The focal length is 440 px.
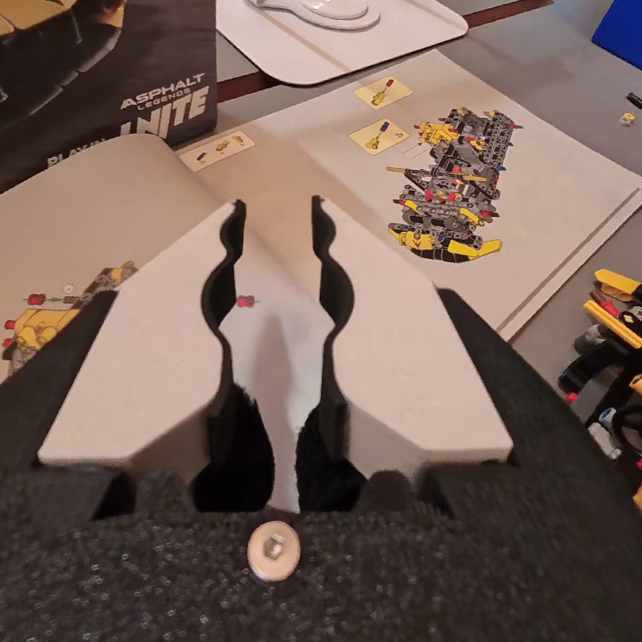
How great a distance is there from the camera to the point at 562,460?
2.79 inches

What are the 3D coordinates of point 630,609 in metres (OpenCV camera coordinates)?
(0.033, 0.030, 0.059)

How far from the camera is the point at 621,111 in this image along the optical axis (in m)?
0.35

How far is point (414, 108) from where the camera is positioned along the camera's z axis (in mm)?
302

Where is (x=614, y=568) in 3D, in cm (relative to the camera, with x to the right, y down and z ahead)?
(3.4, 2.7, 6.1)

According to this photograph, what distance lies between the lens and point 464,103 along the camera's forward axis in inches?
12.44

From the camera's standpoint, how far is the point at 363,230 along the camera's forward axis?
0.375 feet

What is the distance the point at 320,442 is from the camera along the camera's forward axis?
16.8cm

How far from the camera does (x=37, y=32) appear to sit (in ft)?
0.47

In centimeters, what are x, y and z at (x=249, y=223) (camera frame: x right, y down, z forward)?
(-3.8, -5.4, 22.2)

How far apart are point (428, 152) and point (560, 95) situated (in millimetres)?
163

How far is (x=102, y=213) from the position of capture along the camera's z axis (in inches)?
7.50

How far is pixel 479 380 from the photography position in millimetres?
80
